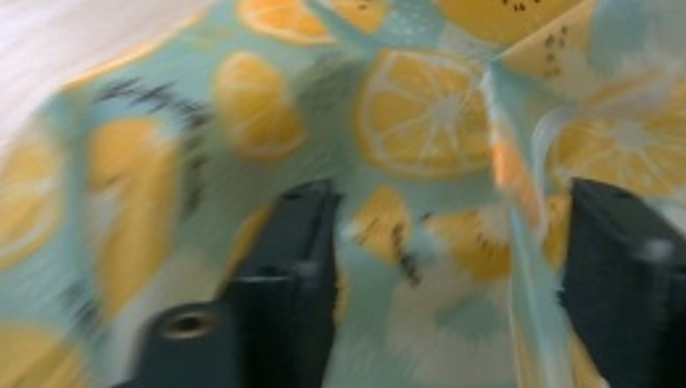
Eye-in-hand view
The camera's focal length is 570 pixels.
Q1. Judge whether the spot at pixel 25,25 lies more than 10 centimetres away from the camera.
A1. Yes.

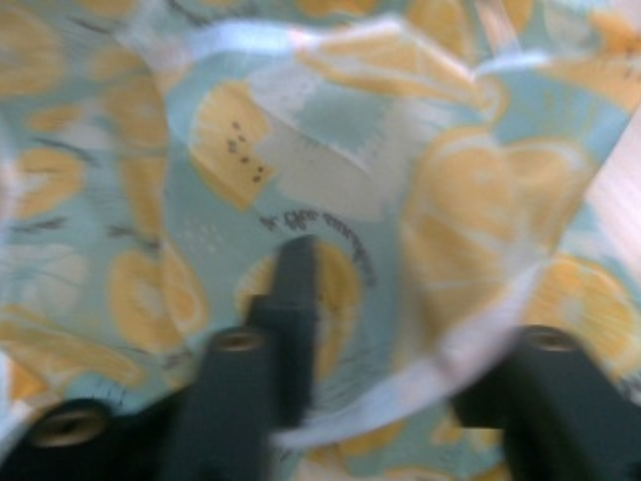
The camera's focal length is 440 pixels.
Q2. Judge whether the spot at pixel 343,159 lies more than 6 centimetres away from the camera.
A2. Yes.

